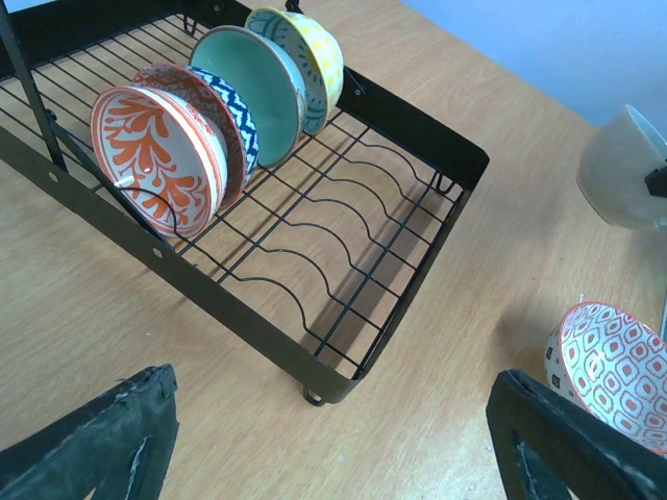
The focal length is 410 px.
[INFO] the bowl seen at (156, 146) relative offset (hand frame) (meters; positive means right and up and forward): (-0.145, +0.002, +0.257)
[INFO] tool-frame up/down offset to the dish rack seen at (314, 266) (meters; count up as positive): -0.099
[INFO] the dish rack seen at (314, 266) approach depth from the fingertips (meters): 0.243
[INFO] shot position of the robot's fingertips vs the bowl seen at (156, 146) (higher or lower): lower
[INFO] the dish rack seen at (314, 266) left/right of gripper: left
